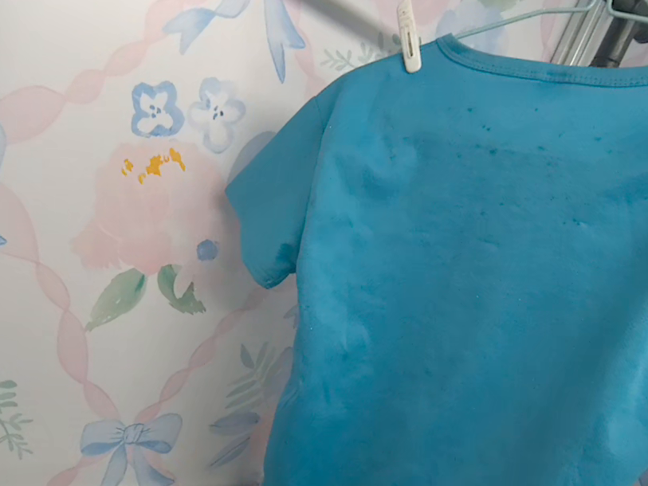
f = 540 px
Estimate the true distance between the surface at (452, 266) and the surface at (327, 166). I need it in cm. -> 13.8cm
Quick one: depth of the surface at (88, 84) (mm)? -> 519mm
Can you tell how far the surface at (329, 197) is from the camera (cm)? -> 50.6cm
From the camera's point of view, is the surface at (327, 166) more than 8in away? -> yep
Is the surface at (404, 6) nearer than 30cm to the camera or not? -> nope
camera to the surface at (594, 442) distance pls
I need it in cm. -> 39.6cm
